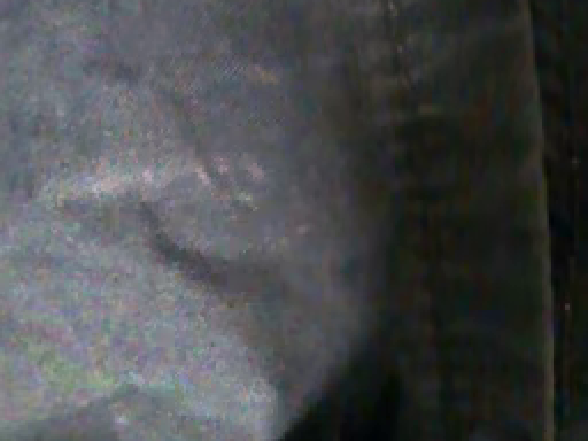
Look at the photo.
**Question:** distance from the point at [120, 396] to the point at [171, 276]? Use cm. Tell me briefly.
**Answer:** Just about 2.3 centimetres.

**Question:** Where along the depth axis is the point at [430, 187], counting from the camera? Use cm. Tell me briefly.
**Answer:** I'd estimate 7.6 centimetres.

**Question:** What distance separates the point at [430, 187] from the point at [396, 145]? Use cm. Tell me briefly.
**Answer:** About 0.5 centimetres.

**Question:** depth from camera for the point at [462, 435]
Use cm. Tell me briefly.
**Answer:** Roughly 8.4 centimetres.

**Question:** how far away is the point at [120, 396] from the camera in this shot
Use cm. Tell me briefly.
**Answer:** About 10.6 centimetres.

